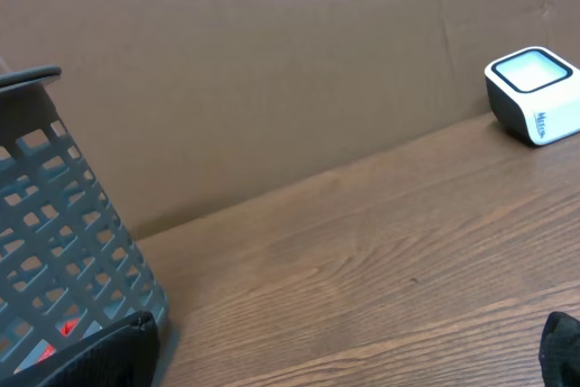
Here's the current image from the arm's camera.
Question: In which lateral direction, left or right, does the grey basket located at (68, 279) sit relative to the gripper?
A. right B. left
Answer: B. left

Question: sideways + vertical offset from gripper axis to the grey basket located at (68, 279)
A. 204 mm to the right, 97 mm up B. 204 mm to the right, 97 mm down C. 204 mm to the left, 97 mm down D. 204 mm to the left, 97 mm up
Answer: C. 204 mm to the left, 97 mm down

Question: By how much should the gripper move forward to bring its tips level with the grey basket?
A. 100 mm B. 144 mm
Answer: B. 144 mm

